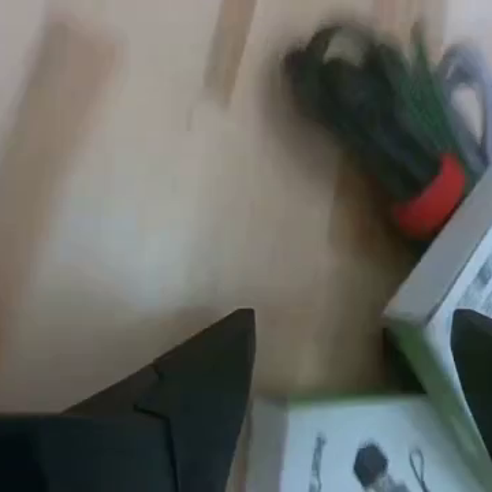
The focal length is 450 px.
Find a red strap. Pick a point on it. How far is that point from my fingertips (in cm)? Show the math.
Where the fingertips would meet: at (357, 324), depth ≈ 10.9 cm
Red strap: at (422, 213), depth ≈ 13.9 cm
Forward = object depth − fingertip depth = 13.9 − 10.9 = 3.0 cm
Right of the fingertips ≈ 2.3 cm
Down from the fingertips ≈ -2.9 cm
Total distance = √(forward² + right² + down²) = √(3.0² + 2.3² + (-2.9)²) = 4.8 cm
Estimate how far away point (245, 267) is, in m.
0.120
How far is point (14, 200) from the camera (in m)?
0.084
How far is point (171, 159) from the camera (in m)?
0.105
